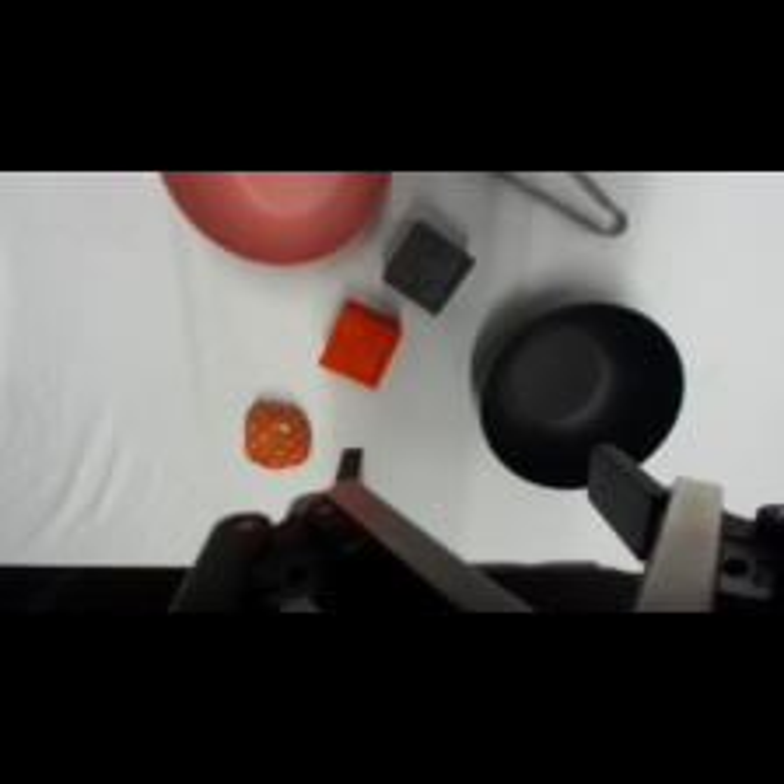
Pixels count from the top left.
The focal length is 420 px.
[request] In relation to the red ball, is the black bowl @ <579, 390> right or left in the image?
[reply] right
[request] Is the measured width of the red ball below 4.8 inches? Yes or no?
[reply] yes
